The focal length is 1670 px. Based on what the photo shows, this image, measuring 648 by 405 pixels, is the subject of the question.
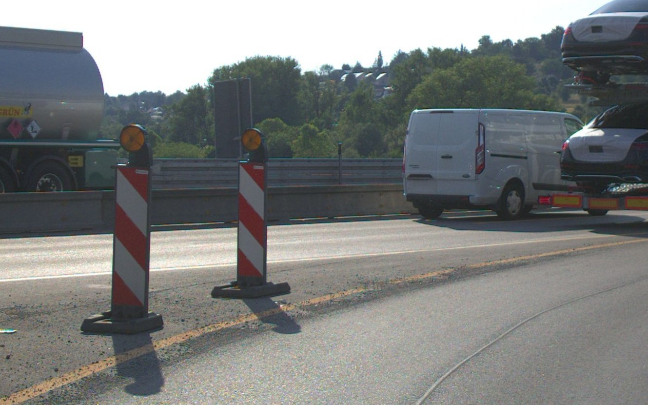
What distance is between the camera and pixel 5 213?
954 inches

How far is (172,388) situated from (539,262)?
10.7 metres

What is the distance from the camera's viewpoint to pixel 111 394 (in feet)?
31.2

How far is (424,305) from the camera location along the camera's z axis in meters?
14.6

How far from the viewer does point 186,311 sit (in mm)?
13852

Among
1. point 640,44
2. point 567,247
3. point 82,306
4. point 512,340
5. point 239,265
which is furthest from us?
point 640,44

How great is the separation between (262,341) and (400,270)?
6.51m

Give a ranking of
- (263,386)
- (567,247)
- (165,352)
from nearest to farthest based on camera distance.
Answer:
1. (263,386)
2. (165,352)
3. (567,247)

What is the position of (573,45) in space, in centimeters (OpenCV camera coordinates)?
(399, -251, 2672)

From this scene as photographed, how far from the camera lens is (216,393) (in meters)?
9.50

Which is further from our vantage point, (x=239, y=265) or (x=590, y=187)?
(x=590, y=187)

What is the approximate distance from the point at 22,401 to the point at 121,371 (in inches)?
51.3

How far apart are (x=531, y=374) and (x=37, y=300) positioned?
5622mm

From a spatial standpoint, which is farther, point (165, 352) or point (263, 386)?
point (165, 352)

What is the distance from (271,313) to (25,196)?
1135 cm

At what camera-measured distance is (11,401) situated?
9.22 meters

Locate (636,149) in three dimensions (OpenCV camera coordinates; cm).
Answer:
(491, -83, 2626)

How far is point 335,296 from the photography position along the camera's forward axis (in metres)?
15.3

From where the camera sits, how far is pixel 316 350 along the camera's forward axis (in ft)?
37.7

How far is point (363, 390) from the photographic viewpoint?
32.0 ft

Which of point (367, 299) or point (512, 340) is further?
point (367, 299)

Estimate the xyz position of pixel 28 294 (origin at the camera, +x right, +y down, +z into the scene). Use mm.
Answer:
(-2676, 829, 15125)

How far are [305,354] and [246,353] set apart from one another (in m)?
0.40
